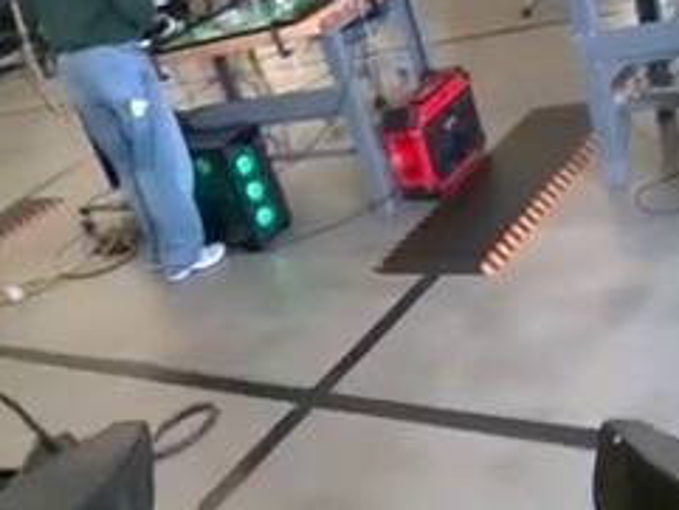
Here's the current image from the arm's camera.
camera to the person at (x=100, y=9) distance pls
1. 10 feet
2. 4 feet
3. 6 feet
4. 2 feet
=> 1
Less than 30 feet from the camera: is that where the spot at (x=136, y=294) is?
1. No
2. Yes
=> 2
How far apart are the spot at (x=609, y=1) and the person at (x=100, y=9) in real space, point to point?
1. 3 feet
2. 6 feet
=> 2
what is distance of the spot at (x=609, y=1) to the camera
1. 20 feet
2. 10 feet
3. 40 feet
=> 2
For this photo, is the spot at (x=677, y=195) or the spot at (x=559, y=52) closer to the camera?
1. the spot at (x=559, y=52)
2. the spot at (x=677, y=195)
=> 2
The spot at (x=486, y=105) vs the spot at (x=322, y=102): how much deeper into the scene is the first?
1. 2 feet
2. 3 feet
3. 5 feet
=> 2
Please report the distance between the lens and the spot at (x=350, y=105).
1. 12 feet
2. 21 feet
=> 1
